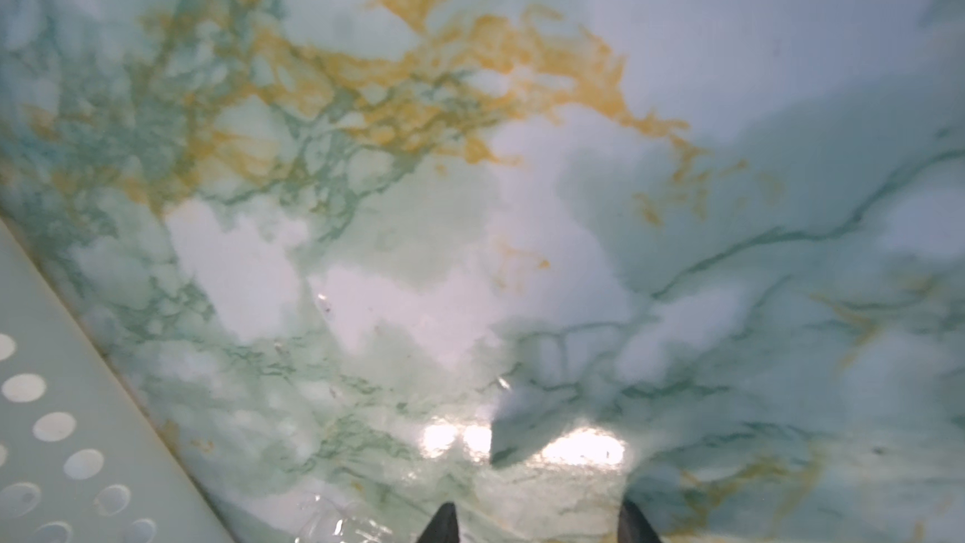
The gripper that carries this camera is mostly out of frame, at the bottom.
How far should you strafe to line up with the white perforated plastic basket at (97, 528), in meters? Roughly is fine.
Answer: left by 0.14 meters
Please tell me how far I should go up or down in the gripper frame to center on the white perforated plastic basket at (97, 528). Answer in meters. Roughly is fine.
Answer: down by 0.03 meters
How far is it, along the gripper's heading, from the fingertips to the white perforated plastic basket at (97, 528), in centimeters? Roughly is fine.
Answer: 2 centimeters
